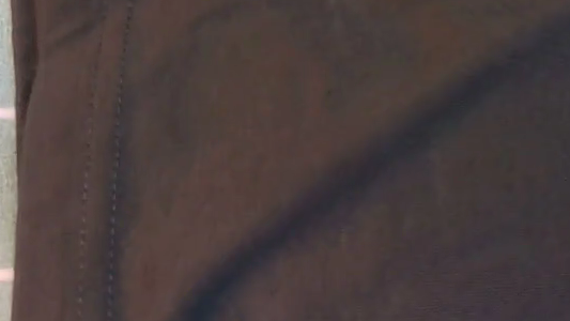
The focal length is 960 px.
Operator: At what distance from the camera does point (173, 146) appear?
Robot: approximately 253 mm
Operator: What's the camera depth reading for point (305, 263)?
Robot: approximately 254 mm
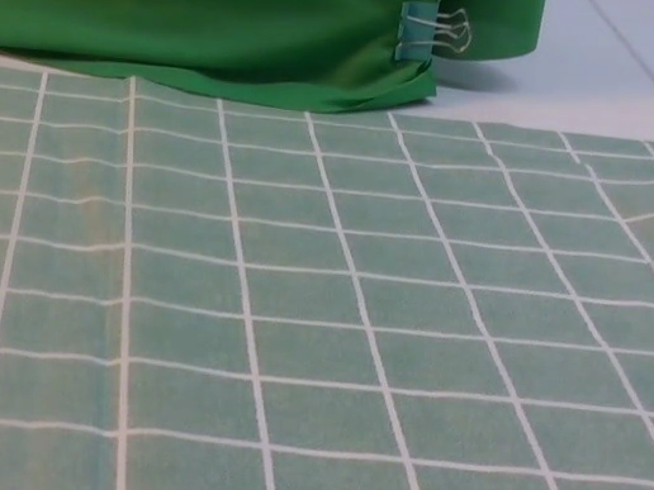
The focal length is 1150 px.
Operator: At what distance from the camera does point (525, 370) appear?
Robot: approximately 457 mm
Operator: What's the camera depth reading for point (136, 194)?
Robot: approximately 523 mm
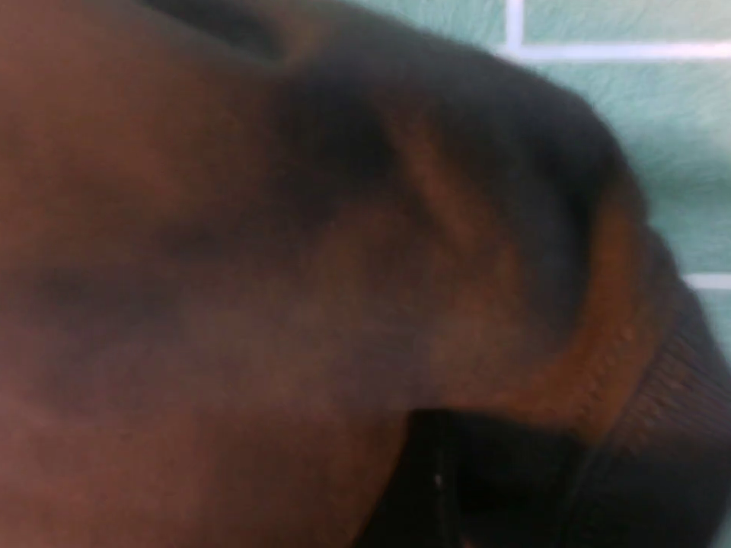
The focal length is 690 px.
Operator: At what distance from the camera does point (394, 341) appear?
Robot: approximately 129 mm
Operator: What's the camera depth reading for point (312, 176)?
Robot: approximately 126 mm
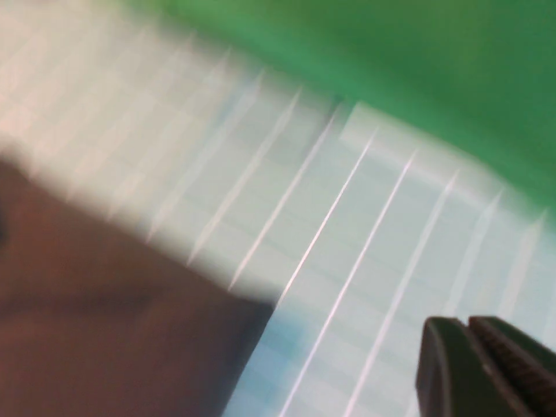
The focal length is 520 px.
Operator: At what distance from the camera does point (212, 337) appear?
Robot: approximately 479 mm
Operator: What's the camera depth reading for point (6, 93)?
Robot: approximately 620 mm
